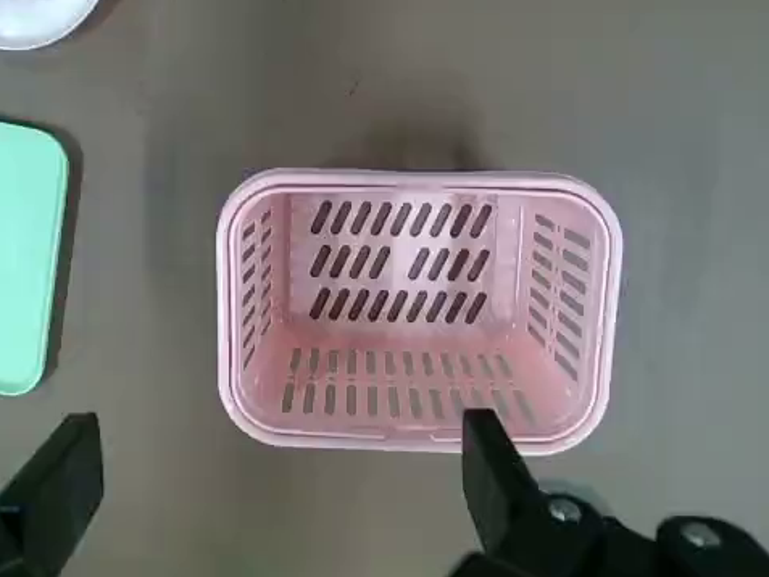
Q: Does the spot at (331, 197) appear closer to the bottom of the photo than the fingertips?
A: No.
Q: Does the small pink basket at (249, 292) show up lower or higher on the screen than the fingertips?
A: The small pink basket at (249, 292) is higher in the image.
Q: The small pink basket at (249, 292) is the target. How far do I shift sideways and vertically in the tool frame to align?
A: You'd move 5cm left and 6cm down.
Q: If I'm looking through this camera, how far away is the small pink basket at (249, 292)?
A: I'd say 48cm.
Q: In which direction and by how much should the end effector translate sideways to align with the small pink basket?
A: My estimate is 5cm left.
